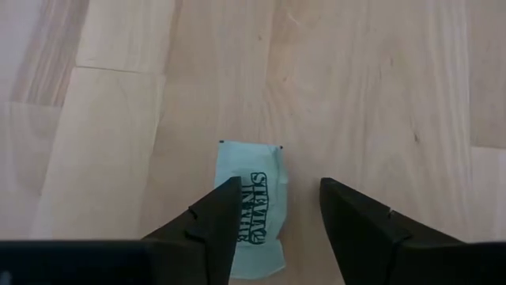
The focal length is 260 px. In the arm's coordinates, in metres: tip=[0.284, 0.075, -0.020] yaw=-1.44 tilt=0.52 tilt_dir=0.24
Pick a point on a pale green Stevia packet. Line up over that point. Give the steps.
Pale green Stevia packet: pixel (254, 190)
Going straight down, the gripper lands at: (278, 187)
Error right in the image ≈ -0.010 m
Error up in the image ≈ -0.002 m
Image right, in the arm's axes = (cos(yaw), sin(yaw)) = (cos(-1.44), sin(-1.44)) = (0.130, -0.991)
Image up, in the arm's axes = (-sin(yaw), cos(yaw)) = (0.991, 0.130)
Move = error right * image right + error up * image up = -0.010 * (0.130, -0.991) + (-0.002) * (0.991, 0.130) = (-0.003, 0.010) m
New position = tip + move = (0.284, 0.075) + (-0.003, 0.010) = (0.281, 0.085) m
Length of the move = sqrt((-0.003)^2 + 0.010^2) = 0.010 m
Lined up before the move (within 0.02 m)? 0.010 < 0.02, so yes
